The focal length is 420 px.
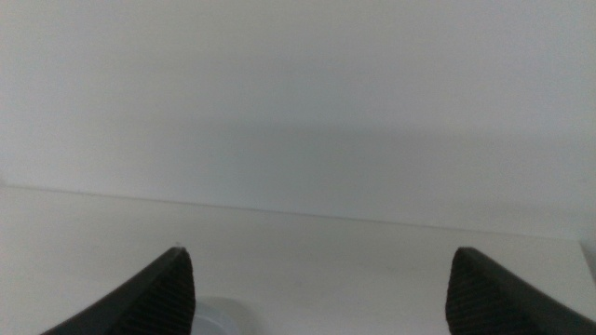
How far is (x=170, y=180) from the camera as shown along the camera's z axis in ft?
2.363

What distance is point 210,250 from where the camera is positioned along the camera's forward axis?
0.635 m

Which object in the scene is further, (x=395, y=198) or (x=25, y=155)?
(x=25, y=155)

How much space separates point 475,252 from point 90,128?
69.8 centimetres

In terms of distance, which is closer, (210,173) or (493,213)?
(493,213)

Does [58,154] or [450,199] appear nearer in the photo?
[450,199]

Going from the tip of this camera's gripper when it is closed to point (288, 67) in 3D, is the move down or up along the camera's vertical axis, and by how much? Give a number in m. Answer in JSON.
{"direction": "up", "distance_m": 0.163}

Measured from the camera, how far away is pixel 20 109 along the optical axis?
2.299 feet

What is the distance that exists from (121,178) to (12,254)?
0.196m

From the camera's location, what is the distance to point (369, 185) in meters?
0.641

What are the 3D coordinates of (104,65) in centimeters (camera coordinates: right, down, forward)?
(-28.2, -14.8, 61.9)

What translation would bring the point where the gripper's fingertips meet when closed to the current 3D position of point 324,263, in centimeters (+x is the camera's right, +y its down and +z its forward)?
(3.2, 10.9, 49.2)

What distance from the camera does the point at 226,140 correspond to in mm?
643

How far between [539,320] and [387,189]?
56.7 cm

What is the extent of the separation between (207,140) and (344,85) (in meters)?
0.233

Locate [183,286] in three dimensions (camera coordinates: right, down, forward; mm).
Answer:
(-30, 31, 109)

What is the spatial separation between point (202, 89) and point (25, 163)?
41.6cm

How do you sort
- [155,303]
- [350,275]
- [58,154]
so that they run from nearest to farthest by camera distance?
[155,303] < [350,275] < [58,154]

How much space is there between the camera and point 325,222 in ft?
2.204

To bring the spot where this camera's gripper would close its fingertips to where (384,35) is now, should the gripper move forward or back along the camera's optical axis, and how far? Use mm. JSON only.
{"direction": "forward", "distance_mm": 388}

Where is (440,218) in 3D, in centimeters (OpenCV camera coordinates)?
(22.0, 7.9, 65.0)

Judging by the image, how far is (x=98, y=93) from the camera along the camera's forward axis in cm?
64.8

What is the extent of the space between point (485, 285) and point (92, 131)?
0.711m

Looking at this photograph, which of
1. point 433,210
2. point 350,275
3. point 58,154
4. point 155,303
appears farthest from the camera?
point 58,154

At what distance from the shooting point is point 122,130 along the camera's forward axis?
67.7 centimetres

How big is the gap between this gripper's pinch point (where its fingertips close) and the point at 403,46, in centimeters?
44.6

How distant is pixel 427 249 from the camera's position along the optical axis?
2.060ft
